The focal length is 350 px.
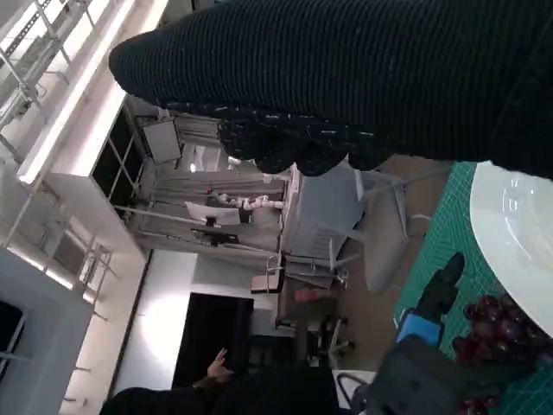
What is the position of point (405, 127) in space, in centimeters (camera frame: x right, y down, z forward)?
(2.5, -1.5, 6.7)

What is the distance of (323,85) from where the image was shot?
2.73 inches

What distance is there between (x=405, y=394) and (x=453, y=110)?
0.213 m

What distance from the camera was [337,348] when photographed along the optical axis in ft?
8.865

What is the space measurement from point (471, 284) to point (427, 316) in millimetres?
199

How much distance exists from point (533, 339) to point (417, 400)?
0.166 m

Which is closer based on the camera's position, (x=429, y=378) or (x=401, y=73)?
(x=401, y=73)

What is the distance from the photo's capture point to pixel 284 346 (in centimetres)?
339.0

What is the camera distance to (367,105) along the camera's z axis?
0.222 ft

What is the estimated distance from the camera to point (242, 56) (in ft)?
0.240

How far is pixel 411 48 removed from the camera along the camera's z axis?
0.201ft

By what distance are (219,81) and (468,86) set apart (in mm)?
49

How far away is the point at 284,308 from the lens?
10.881ft

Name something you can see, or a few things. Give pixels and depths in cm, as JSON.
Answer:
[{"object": "plate", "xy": [518, 217], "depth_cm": 24.4}, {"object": "grapes", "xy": [497, 324], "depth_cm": 33.1}]

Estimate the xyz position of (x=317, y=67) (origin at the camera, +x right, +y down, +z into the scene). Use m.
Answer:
(0.008, -0.027, 0.069)

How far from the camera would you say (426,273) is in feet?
1.845

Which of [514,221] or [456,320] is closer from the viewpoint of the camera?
[514,221]
